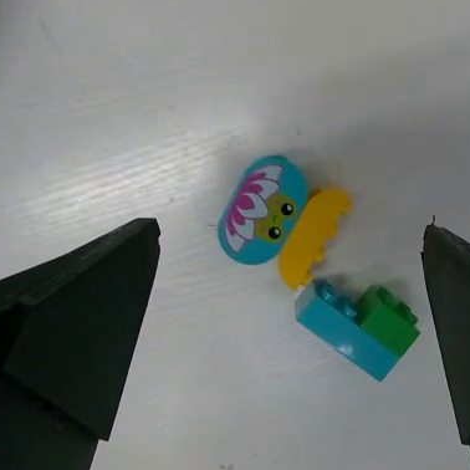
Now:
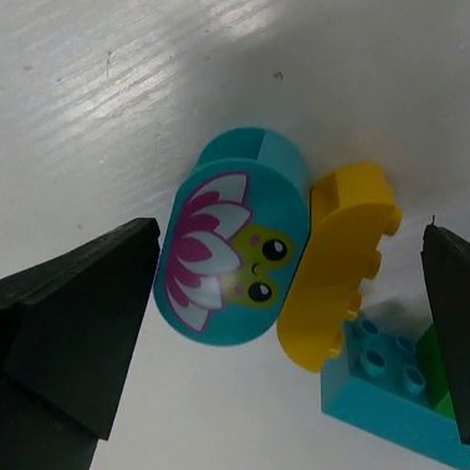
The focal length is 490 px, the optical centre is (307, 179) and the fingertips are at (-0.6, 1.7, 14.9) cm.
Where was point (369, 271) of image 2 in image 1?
[331, 233]
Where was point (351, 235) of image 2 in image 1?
[326, 208]
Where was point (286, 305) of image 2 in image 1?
[286, 244]
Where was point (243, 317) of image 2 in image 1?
[262, 247]
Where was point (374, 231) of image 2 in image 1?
[338, 208]
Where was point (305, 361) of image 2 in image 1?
[289, 281]
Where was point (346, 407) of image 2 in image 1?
[309, 317]
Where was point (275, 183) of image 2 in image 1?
[295, 173]
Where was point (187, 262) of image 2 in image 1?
[240, 209]
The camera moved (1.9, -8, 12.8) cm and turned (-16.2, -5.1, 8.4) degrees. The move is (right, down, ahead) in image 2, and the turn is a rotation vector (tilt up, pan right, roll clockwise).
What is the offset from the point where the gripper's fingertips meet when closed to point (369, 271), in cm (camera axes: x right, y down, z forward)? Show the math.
In image 1: (331, 233)
Lens distortion: small
Corrected for the turn = (331, 233) rotated by (16.2, 5.1, -8.4) degrees = (373, 86)
Parallax in y = 86 - 271 = -185 px
Pixels from centre = 86 - 179 = -93 px
Depth = (focal length * move down - pixels from centre * move ahead) / parallax = (490 * (-8) - (-93) * 12.8) / (-185) = (-3920 - (-1190.4)) / (-185) = -2729.6 / (-185) = 14.8 cm
Right of the camera = (x - centre x) * depth / focal length = (369 - 307) * 14.8 / 490 = 1.9 cm
Down from the camera = (y - centre y) * depth / focal length = (271 - 179) * 14.8 / 490 = 2.8 cm
From the fingertips = (right, down, depth) - fingertips = (1.9, 2.8, 14.8) - (-0.6, 1.7, 14.9) = (2.5, 1.1, -0.1) cm
Would closing now pinch that exact spot? maybe
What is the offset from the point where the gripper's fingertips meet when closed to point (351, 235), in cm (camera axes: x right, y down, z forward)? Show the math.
In image 1: (326, 208)
Lens distortion: small
Corrected for the turn = (326, 208) rotated by (16.2, 5.1, -8.4) degrees = (365, 61)
Parallax in y = 61 - 235 = -174 px
Pixels from centre = 61 - 179 = -118 px
Depth = (focal length * move down - pixels from centre * move ahead) / parallax = (490 * (-8) - (-118) * 12.8) / (-174) = (-3920 - (-1510.4)) / (-174) = -2409.6 / (-174) = 13.8 cm
Right of the camera = (x - centre x) * depth / focal length = (351 - 307) * 13.8 / 490 = 1.2 cm
Down from the camera = (y - centre y) * depth / focal length = (235 - 179) * 13.8 / 490 = 1.6 cm
From the fingertips = (right, down, depth) - fingertips = (1.2, 1.6, 13.8) - (-0.6, 1.7, 14.9) = (1.8, -0.1, -1.1) cm
Would closing now pinch that exact spot? yes
